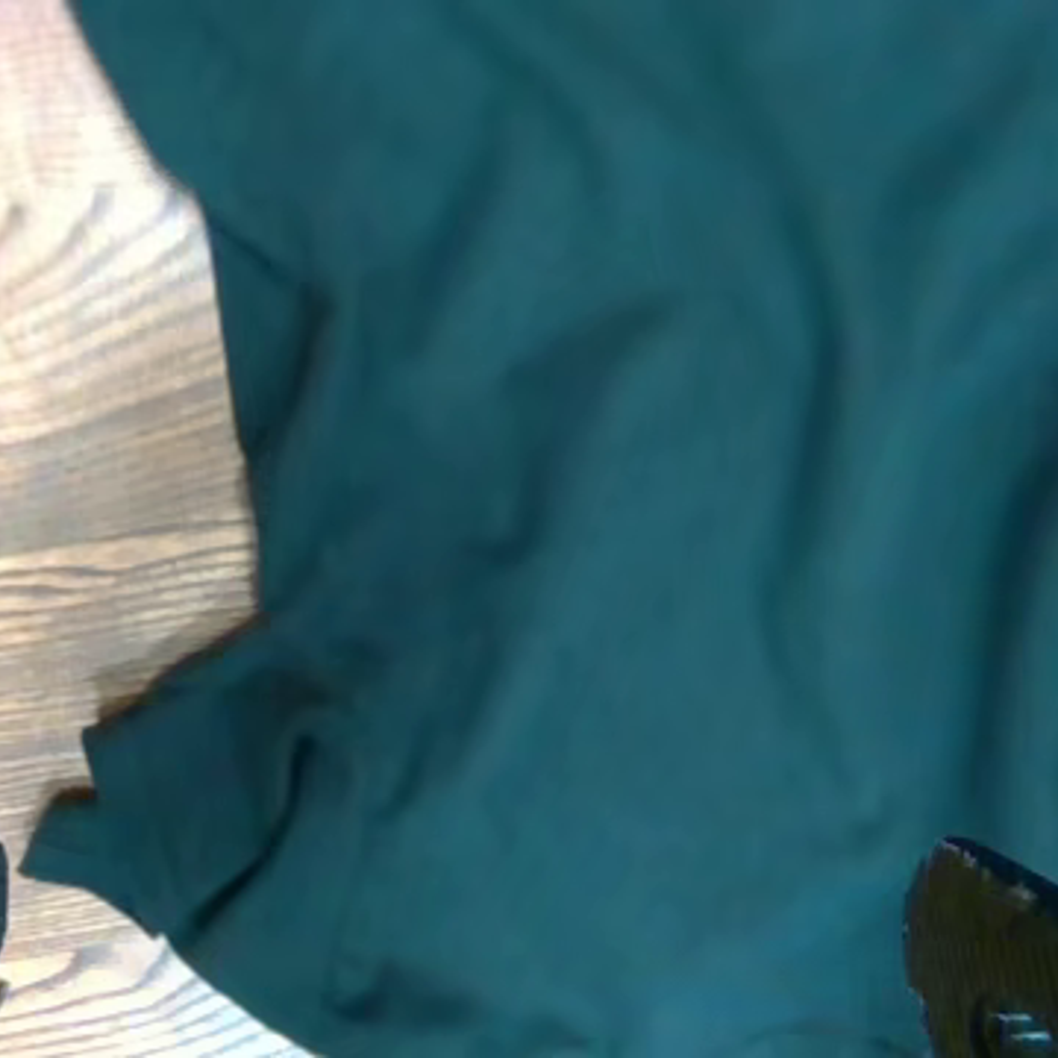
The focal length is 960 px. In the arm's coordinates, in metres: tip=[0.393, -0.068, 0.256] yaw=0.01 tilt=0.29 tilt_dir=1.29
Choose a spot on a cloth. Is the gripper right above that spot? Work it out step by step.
Cloth: pixel (821, 545)
Where the gripper would land: (399, 494)
Offset right in the picture ≈ 0.165 m
Offset up in the picture ≈ -0.020 m
Picture right, in the arm's axes = (cos(yaw), sin(yaw)) = (cos(0.01), sin(0.01)) = (1.000, 0.010)
Picture up, in the arm's axes = (-sin(yaw), cos(yaw)) = (-0.010, 1.000)
Move = offset right * picture right + offset up * picture up = 0.165 * (1.000, 0.010) + (-0.020) * (-0.010, 1.000) = (0.165, -0.018) m
Target = tip + move = (0.393, -0.068) + (0.165, -0.018) = (0.558, -0.086) m
Length of the move = sqrt(0.165^2 + (-0.018)^2) = 0.166 m
Lined up (within 0.02 m)? 0.166 >= 0.02, so no
